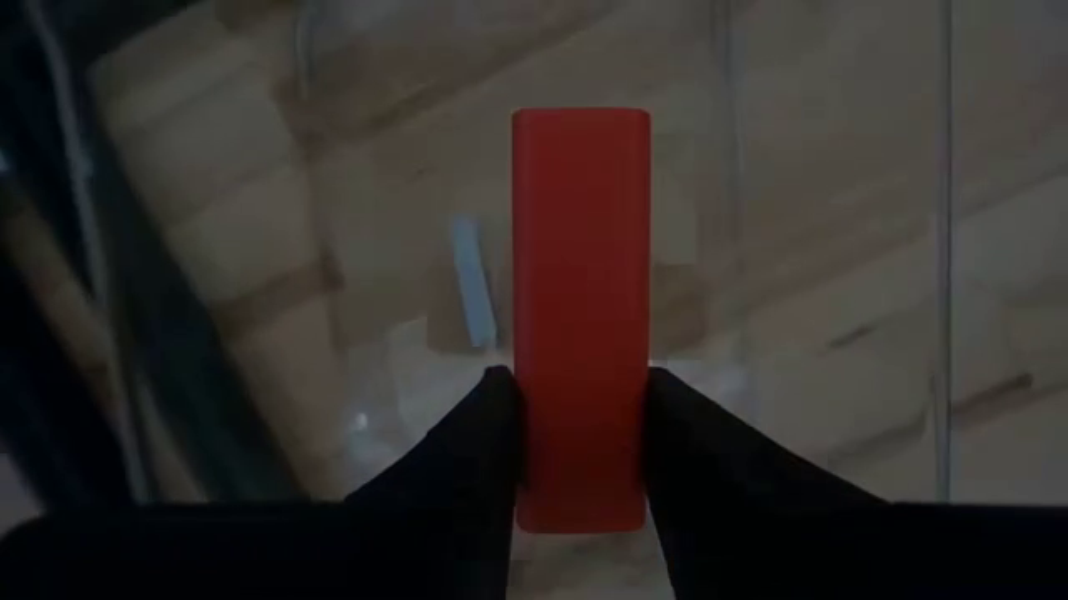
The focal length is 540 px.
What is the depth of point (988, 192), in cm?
18.1
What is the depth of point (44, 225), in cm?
18.6
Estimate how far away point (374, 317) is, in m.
0.195
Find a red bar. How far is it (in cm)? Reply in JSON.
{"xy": [579, 147], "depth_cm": 9.0}
